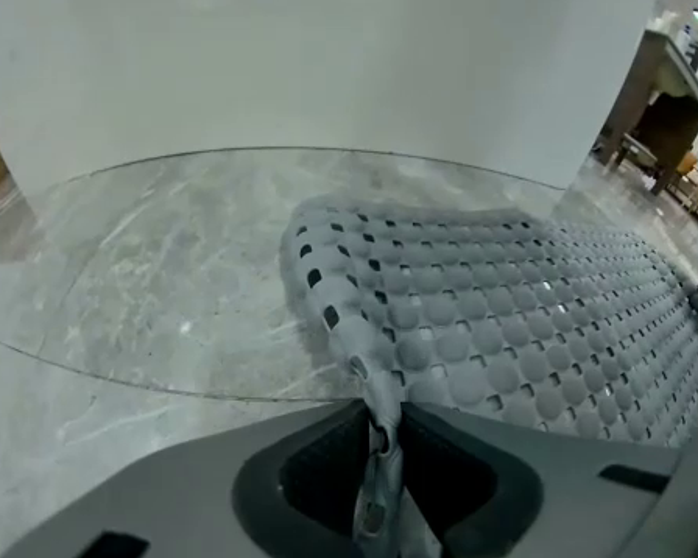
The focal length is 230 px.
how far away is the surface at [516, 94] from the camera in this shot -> The surface at [516, 94] sits about 0.248 metres away.
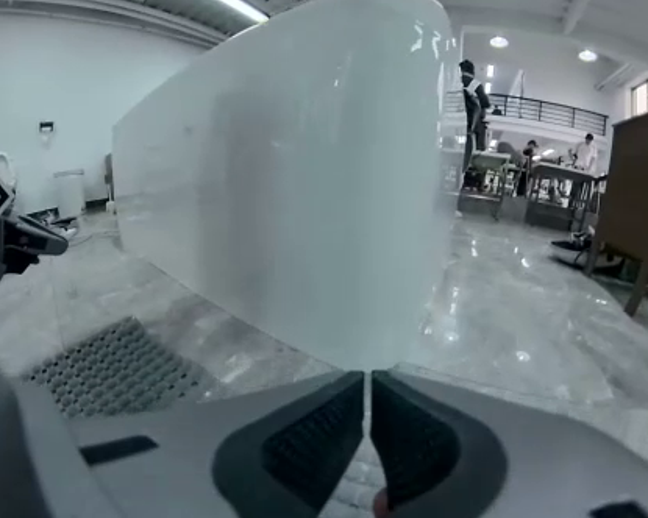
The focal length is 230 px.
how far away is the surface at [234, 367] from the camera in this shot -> The surface at [234, 367] sits about 0.392 metres away.
